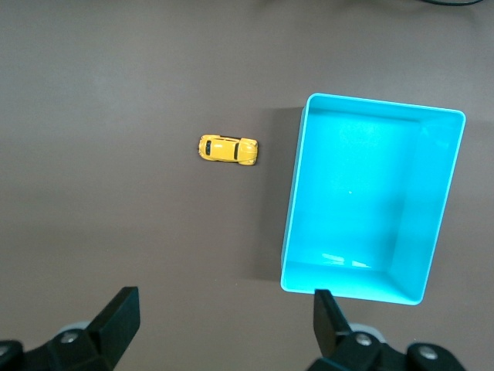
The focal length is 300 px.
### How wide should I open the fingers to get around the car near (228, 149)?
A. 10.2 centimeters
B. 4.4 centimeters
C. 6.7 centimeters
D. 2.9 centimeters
B

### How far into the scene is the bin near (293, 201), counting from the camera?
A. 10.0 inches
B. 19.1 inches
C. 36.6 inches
B

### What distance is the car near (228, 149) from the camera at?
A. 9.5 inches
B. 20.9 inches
B

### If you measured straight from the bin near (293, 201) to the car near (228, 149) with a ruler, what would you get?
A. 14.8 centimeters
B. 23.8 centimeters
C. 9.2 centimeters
A

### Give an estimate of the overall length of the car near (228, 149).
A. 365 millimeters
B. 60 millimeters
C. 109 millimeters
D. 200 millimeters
C

